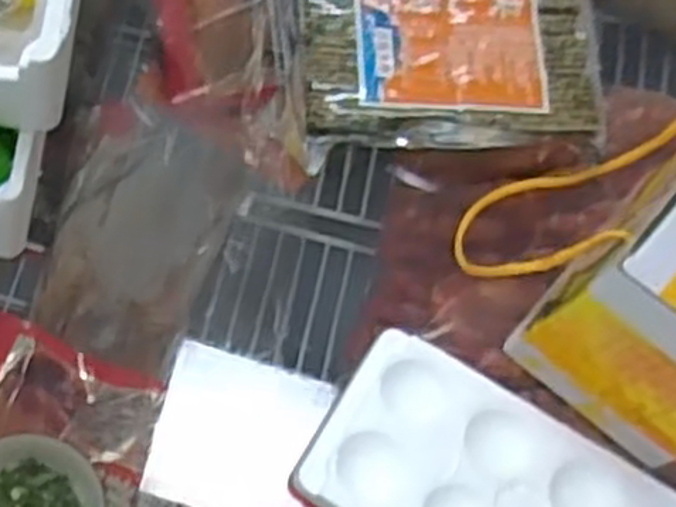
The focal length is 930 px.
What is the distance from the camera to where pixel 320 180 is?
918 mm

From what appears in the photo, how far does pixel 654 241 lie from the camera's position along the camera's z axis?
541 mm

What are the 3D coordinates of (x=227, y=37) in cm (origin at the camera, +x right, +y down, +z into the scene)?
(-11.0, -20.1, 92.2)

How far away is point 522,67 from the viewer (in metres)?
0.679

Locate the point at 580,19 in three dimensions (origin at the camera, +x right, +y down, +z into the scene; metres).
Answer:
(0.145, -0.149, 0.719)

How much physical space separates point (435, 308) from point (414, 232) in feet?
0.260

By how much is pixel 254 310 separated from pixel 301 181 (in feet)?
0.436

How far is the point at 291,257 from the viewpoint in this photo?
0.894 m

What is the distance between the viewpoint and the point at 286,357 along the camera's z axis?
2.782 ft

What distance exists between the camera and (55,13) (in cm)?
46.2

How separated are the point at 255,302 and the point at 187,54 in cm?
25.3

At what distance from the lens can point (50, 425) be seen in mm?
700

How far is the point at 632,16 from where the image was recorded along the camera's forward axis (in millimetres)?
1035

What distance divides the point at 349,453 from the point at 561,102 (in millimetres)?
269

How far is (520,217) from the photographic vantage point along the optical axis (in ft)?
2.589

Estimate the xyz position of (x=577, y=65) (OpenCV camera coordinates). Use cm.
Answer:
(13.9, -11.4, 69.1)
